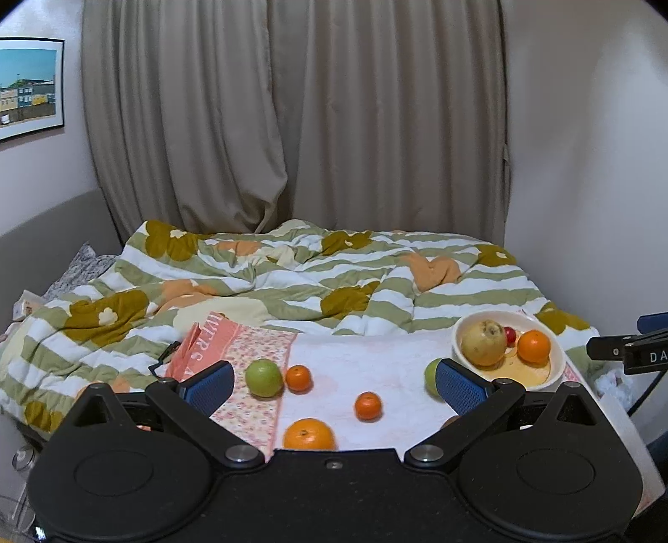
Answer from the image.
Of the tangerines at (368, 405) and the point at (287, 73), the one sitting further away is the point at (287, 73).
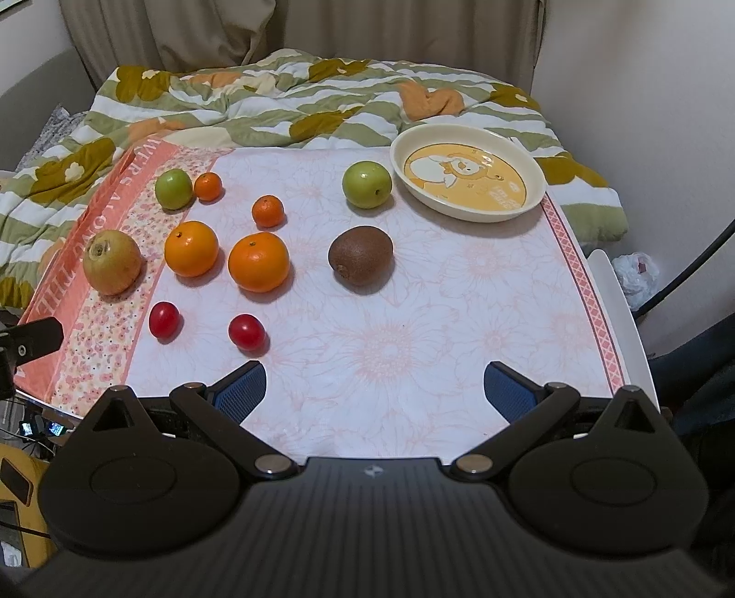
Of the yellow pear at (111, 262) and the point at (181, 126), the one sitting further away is the point at (181, 126).
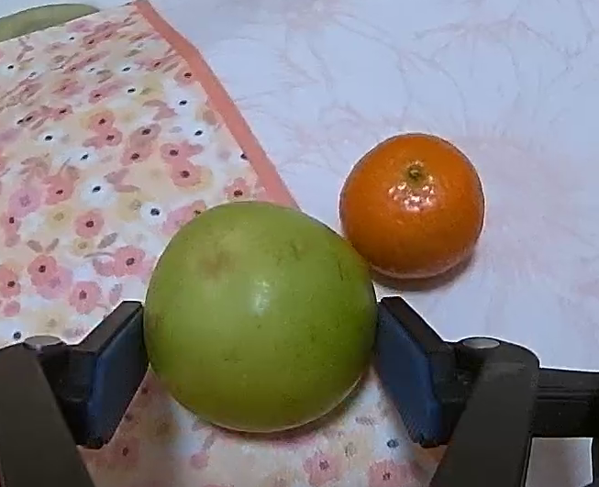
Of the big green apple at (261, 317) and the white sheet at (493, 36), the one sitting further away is the white sheet.
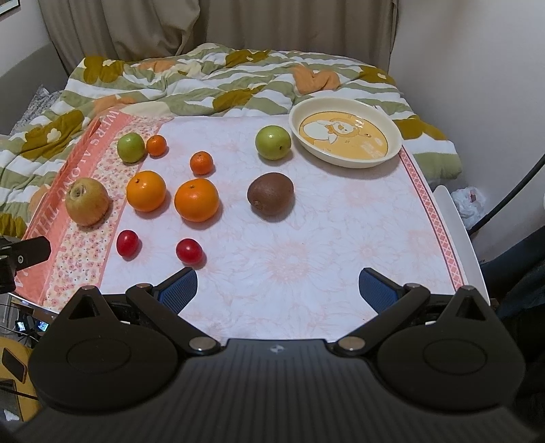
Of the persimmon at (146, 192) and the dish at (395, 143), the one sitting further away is the dish.
